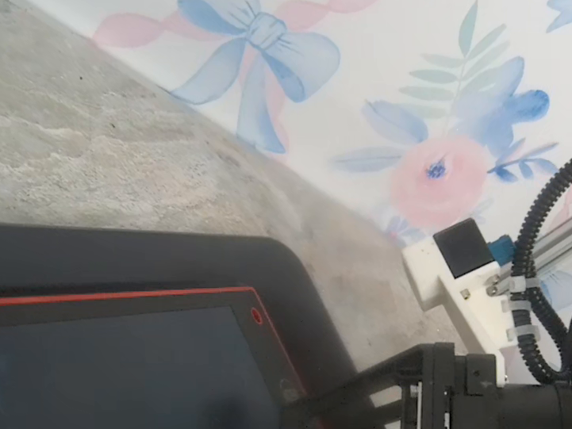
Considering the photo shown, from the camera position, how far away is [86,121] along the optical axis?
1.227 ft

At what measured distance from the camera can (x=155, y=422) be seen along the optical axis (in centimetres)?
25.7

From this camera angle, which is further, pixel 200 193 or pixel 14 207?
pixel 200 193

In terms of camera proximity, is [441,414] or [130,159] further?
[130,159]

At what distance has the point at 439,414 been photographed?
8.78 inches

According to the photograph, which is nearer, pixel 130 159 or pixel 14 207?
pixel 14 207

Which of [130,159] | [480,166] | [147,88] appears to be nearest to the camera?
[130,159]

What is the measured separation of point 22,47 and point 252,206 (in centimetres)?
17.6

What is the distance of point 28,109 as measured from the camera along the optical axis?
346mm

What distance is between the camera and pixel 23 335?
0.803 ft

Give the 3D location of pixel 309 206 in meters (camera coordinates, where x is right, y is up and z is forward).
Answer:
(0.025, 0.004, 0.524)

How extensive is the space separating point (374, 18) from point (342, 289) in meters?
0.220

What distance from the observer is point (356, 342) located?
1.454 feet

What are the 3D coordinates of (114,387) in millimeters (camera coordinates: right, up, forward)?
(-79, -78, 255)

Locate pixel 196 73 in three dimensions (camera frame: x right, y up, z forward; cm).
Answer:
(-7.1, 10.6, 49.1)

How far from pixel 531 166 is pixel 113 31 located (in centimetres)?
47.0

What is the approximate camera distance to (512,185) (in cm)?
65.5

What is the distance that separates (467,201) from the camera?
26.07 inches

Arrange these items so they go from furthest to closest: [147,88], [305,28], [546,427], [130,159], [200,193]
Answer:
[305,28] > [147,88] > [200,193] > [130,159] > [546,427]

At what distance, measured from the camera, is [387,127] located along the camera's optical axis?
564 millimetres

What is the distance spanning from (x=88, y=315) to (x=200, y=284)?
3.16 inches

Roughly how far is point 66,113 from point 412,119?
1.082 ft

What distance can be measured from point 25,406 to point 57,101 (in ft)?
0.656
